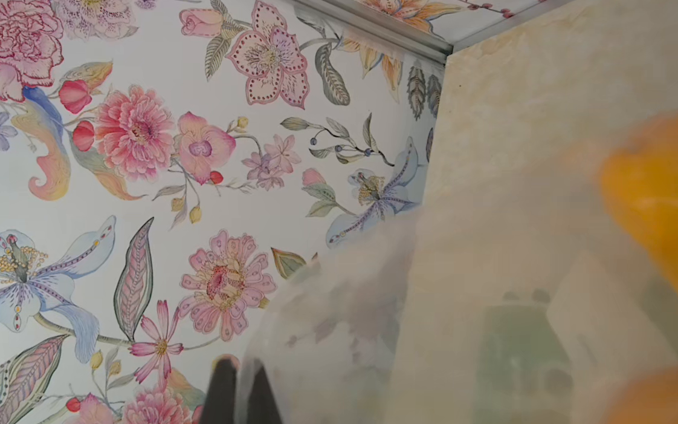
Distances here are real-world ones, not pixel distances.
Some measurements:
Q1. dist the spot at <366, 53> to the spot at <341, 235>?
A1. 12.1in

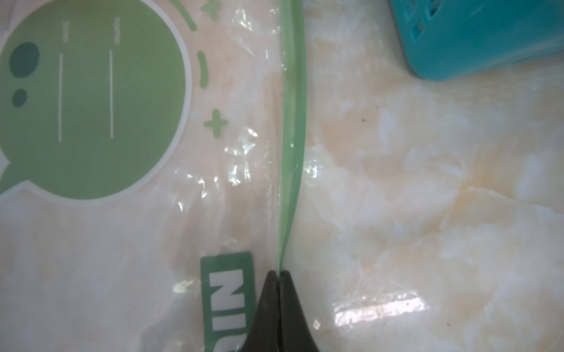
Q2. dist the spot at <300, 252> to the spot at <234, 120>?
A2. 2.8in

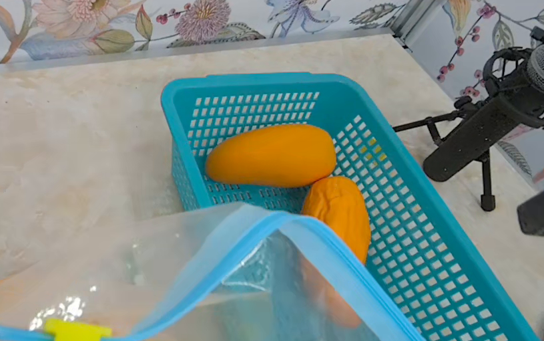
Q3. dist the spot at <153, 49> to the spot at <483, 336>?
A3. 19.7in

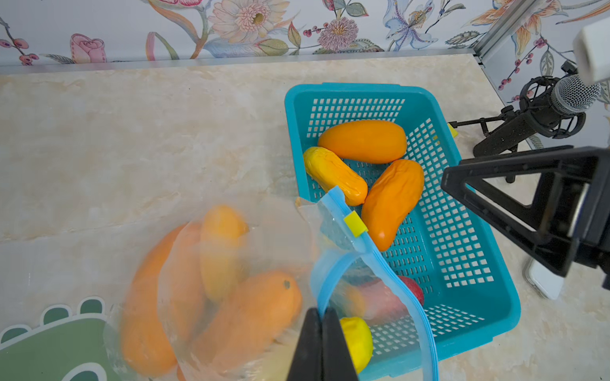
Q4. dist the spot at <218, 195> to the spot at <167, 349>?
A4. 7.5in

